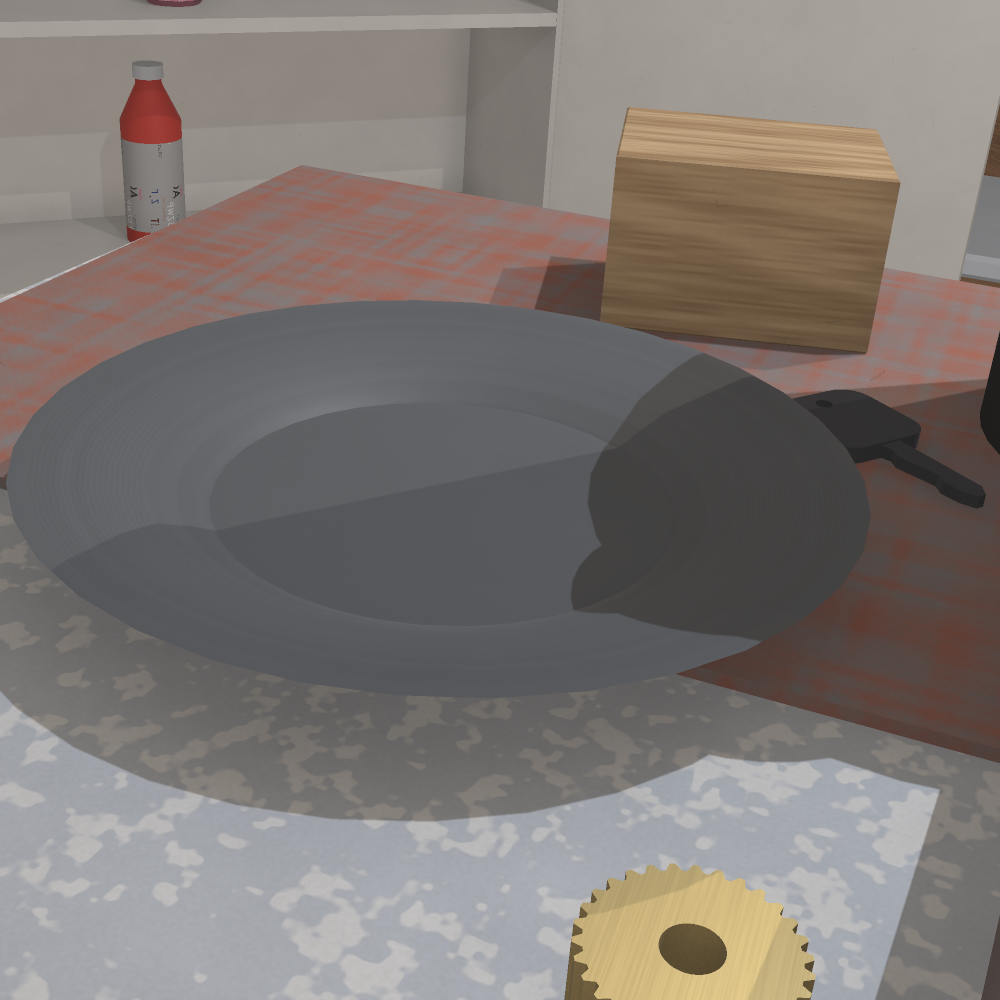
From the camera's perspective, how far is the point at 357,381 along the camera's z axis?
30.2 centimetres

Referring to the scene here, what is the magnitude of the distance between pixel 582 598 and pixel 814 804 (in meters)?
0.053

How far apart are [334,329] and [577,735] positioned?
0.131 meters

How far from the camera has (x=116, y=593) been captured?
0.211m

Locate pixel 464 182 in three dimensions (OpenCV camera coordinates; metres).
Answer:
(-0.043, -0.380, 1.701)

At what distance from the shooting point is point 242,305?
357 mm

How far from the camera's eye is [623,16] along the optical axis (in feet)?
4.607

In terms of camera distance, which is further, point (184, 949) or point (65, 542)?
point (65, 542)

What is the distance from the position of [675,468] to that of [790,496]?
2.8cm

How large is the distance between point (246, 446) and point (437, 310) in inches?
2.56

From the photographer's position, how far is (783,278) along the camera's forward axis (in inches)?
13.66

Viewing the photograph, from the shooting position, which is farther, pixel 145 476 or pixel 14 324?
pixel 14 324

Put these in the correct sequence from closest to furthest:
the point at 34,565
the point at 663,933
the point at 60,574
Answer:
the point at 663,933
the point at 60,574
the point at 34,565

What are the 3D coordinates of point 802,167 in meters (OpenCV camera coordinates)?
(0.072, -0.079, 0.338)

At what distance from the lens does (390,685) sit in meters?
0.195

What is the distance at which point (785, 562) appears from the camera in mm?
234

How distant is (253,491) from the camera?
0.263 metres

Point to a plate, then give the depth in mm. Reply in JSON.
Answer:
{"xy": [438, 498], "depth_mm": 265}
